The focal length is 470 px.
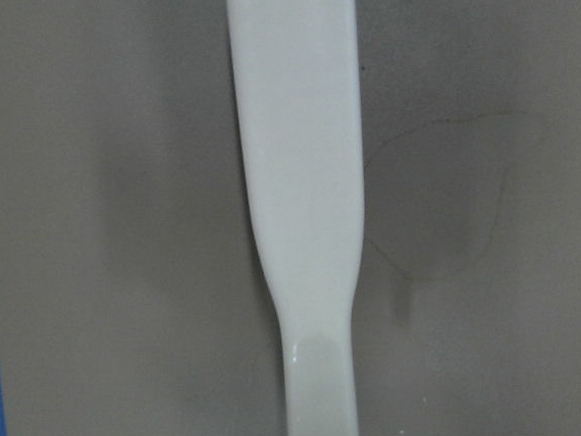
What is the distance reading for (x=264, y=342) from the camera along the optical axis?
21.9cm

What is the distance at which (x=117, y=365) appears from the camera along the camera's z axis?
223mm

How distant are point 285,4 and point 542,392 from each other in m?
0.204

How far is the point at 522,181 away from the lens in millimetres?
203

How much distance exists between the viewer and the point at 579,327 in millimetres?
213

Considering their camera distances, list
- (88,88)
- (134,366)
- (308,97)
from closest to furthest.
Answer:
1. (308,97)
2. (88,88)
3. (134,366)

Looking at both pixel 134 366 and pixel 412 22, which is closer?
pixel 412 22

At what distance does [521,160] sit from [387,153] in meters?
0.056

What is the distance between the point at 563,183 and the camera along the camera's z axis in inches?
7.97

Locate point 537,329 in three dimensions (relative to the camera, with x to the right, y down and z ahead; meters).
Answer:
(0.112, 0.050, 0.213)

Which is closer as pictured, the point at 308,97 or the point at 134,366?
the point at 308,97

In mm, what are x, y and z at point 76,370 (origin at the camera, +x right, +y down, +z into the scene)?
(-103, 73, 224)

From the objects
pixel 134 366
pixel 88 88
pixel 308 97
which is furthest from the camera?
pixel 134 366

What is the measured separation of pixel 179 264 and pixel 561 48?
7.28 inches

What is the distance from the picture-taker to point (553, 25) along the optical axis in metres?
0.192

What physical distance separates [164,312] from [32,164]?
8.9 centimetres

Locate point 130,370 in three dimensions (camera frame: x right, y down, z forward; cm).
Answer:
(-7.6, 7.3, 22.3)

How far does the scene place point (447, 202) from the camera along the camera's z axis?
205 mm

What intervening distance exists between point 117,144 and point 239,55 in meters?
0.067

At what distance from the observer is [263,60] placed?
182 mm

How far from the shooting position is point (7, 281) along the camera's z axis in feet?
0.715

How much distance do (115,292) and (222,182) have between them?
7.3 cm
